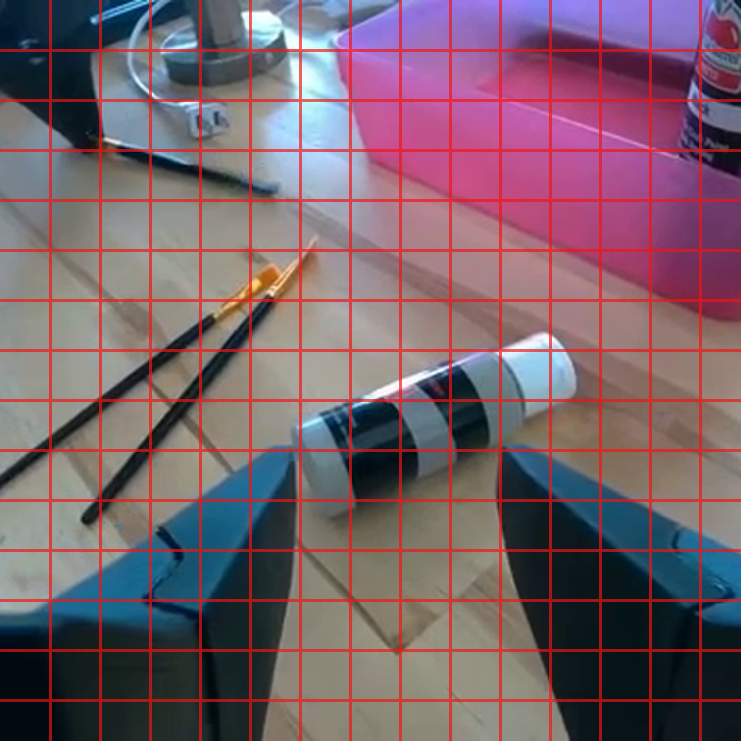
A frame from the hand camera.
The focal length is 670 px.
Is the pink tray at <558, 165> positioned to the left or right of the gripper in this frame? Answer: right
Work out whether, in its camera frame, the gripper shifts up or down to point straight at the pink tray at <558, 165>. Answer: up
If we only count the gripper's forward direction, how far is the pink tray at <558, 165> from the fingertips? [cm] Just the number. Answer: 20.0
